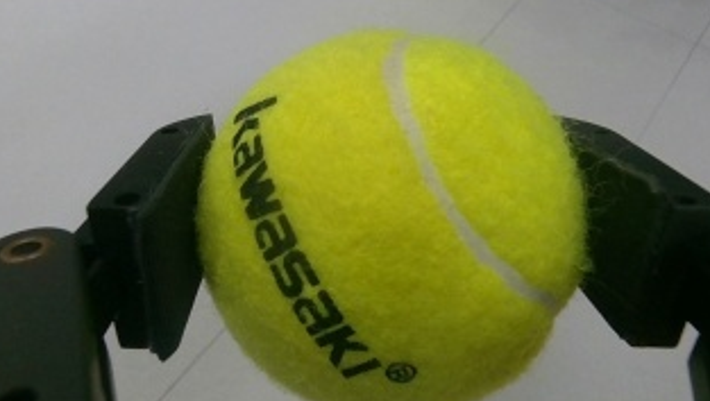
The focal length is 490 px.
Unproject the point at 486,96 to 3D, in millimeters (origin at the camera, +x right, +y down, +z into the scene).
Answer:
(21, -17, 79)

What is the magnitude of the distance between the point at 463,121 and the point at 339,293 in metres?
0.03

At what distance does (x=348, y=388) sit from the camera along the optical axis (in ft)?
0.27

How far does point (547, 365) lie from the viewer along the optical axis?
186 millimetres

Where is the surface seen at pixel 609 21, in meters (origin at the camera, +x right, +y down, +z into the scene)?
(0.142, -0.100, 0.275)

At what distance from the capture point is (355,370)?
0.08 m

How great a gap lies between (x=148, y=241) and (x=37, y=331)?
0.02 m

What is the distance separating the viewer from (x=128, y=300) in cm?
8.0

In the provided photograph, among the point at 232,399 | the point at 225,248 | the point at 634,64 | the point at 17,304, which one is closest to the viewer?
the point at 17,304

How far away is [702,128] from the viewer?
0.24m

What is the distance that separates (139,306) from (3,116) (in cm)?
21.9

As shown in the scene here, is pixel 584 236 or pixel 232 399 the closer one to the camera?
pixel 584 236

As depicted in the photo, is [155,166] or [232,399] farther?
[232,399]

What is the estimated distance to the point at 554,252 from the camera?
0.08 meters

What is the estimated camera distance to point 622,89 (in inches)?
9.90

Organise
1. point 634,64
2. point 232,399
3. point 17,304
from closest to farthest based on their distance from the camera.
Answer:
point 17,304
point 232,399
point 634,64

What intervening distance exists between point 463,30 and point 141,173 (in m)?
0.23

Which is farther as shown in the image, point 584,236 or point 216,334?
point 216,334

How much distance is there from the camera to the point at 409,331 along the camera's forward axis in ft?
0.24

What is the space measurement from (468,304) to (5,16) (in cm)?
31.8

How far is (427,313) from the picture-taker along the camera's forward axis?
0.242 feet

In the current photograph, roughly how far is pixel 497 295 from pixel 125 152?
0.668ft

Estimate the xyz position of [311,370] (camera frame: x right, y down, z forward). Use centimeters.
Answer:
(-0.7, 2.8, 8.2)
